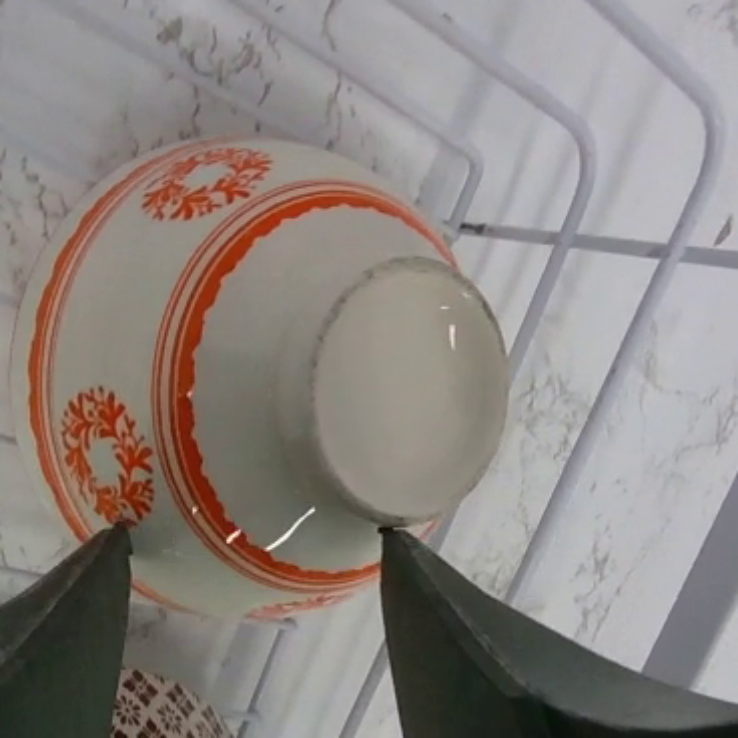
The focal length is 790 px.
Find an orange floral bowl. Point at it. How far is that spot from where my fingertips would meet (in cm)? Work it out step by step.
Where the fingertips would meet: at (253, 548), depth ~ 14.9 cm
Orange floral bowl: at (259, 357), depth ~ 12.8 cm
Ahead = object depth - fingertip depth = 12.8 - 14.9 = -2.1 cm
Right of the fingertips ~ 0.1 cm
Down from the fingertips ~ -3.4 cm
Total distance = sqrt(ahead**2 + right**2 + down**2) = sqrt((-2.1)**2 + 0.1**2 + (-3.4)**2) = 4.0 cm
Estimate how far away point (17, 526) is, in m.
0.20
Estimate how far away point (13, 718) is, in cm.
8.3
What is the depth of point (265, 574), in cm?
14.4
